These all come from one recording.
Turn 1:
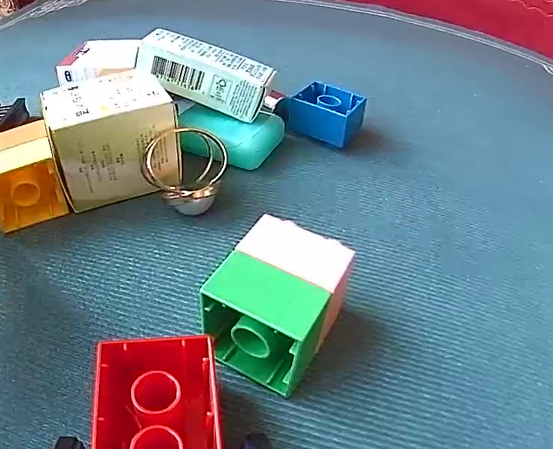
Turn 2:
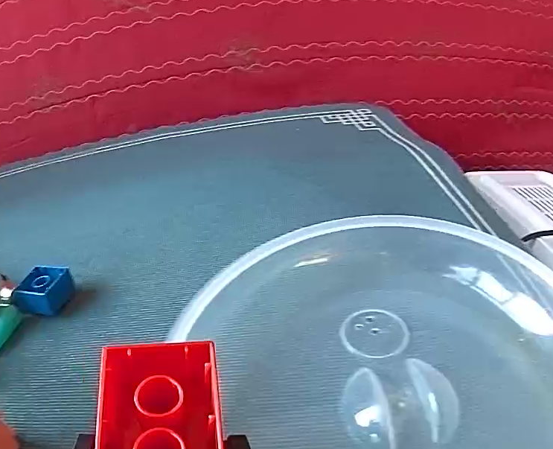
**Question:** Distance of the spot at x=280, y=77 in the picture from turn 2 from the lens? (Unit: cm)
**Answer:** 69.7cm, roughly.

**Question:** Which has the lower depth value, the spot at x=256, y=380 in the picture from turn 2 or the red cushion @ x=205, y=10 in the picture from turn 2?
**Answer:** The spot at x=256, y=380 in the picture from turn 2 is closest.

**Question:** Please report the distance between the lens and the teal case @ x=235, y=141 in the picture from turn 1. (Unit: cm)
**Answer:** Somewhere near 21.0cm.

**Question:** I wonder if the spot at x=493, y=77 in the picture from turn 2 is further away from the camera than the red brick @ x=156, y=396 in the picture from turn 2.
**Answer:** Yes.

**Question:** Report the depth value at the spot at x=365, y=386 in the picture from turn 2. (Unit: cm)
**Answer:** Roughly 21.0cm.

